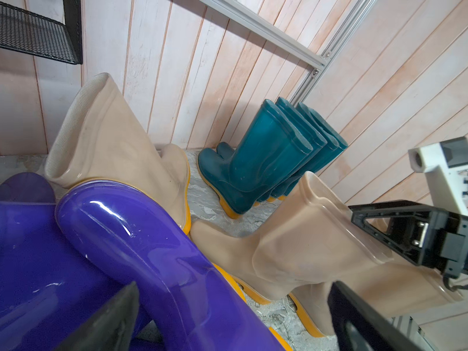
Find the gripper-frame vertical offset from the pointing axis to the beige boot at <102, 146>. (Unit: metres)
In the end effector frame, the vertical misalignment between the approach axis and the beige boot at <102, 146> is 0.020 m up.
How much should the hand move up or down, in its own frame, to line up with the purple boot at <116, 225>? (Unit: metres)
The up/down move of the end effector in its own frame that lines it up with the purple boot at <116, 225> is 0.038 m down.
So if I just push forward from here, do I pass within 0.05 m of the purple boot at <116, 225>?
no
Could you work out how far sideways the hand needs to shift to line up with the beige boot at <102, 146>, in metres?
The left/right displacement of the beige boot at <102, 146> relative to the tool tip is 0.143 m to the left.
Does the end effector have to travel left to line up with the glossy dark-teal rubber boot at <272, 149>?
no
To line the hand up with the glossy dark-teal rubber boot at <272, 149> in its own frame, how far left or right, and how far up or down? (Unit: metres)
To center the glossy dark-teal rubber boot at <272, 149> on the tool axis, the gripper moves 0.087 m to the right and 0.055 m down.
